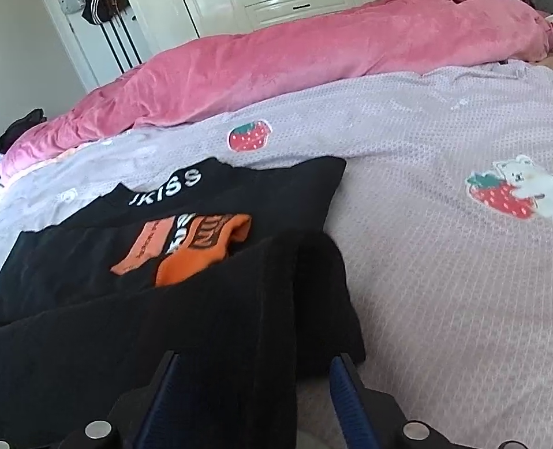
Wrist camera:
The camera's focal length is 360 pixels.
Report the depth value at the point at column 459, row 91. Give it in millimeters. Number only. 436
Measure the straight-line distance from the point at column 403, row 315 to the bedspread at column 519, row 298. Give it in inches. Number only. 2.8
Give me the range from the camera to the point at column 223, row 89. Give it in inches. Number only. 21.8
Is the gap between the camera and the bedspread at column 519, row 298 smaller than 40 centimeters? Yes.
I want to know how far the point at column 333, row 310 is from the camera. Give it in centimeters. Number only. 16.5
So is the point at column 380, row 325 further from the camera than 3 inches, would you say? Yes.
